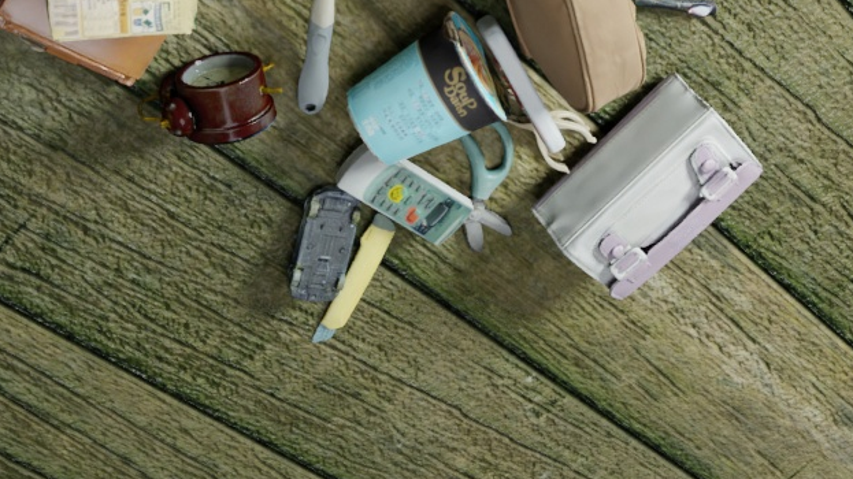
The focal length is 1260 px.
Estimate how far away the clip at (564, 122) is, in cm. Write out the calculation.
Opposite edges: (515, 115), (568, 172)
Real span across the view: about 7.4 cm
Span in the image = sqrt((568 - 515)^2 + (172 - 115)^2) = 78 px
Depth = focal length * real span / span in the image = 1260 * 7.4 / 78 = 119.5 cm
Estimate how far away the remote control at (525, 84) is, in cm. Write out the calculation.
Opposite edges: (482, 16), (561, 152)
Real span across the view: about 14.2 cm
Span in the image = sqrt((561 - 482)^2 + (152 - 16)^2) = 157 px
Depth = focal length * real span / span in the image = 1260 * 14.2 / 157 = 114.0 cm
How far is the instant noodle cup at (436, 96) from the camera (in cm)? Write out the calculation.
Opposite edges: (351, 120), (487, 65)
Real span across the view: about 13.1 cm
Span in the image = sqrt((487 - 351)^2 + (120 - 65)^2) = 147 px
Depth = focal length * real span / span in the image = 1260 * 13.1 / 147 = 112.3 cm
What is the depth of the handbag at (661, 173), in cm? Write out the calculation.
Opposite edges: (570, 261), (719, 114)
Real span across the view: about 20.5 cm
Span in the image = sqrt((719 - 570)^2 + (261 - 114)^2) = 209 px
Depth = focal length * real span / span in the image = 1260 * 20.5 / 209 = 123.6 cm
